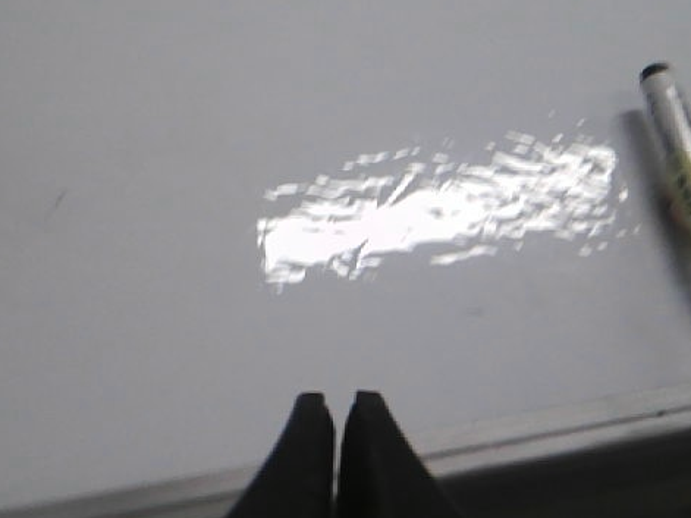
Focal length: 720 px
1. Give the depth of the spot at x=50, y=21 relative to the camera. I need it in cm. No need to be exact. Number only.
34
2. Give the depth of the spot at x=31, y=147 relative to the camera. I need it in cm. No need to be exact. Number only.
31
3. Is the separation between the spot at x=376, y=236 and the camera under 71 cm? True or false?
True.
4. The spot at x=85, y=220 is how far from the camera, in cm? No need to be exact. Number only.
30
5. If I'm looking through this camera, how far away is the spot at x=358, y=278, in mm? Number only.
297
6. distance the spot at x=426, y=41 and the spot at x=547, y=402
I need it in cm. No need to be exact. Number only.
18
